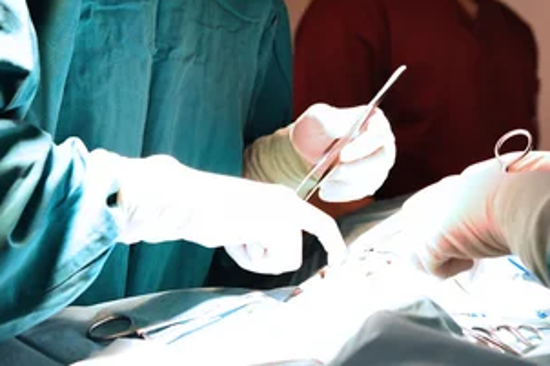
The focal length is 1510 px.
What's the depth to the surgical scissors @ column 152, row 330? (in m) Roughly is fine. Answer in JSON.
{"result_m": 1.2}
